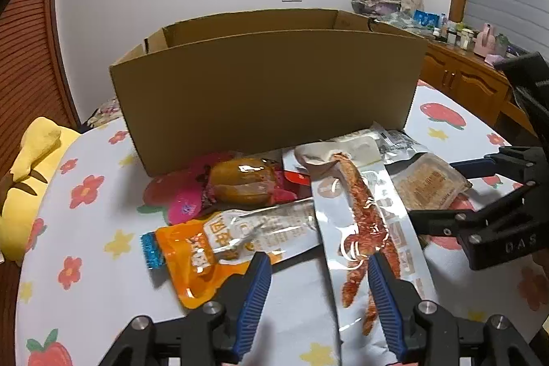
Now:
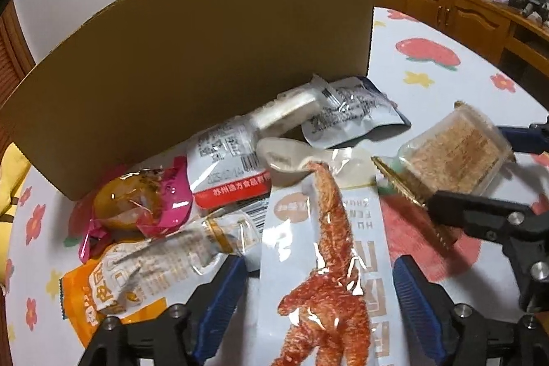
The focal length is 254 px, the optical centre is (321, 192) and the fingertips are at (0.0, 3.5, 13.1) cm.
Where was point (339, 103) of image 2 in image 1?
[393, 143]
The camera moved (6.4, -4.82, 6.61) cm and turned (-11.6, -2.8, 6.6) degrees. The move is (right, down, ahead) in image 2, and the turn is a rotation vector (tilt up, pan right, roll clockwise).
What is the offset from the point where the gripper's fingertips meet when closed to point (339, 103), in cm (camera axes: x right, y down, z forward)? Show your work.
In image 1: (393, 143)
Lens distortion: too large to triangulate
Depth ≈ 16.2 cm
Right of the camera ≈ 1.2 cm
Down from the camera ≈ -6.0 cm
From the fingertips = (right, down, depth) − fingertips = (1.2, -6.0, 16.2) − (0.0, 3.5, 13.1) = (1.2, -9.5, 3.1) cm
Between the fingers? no
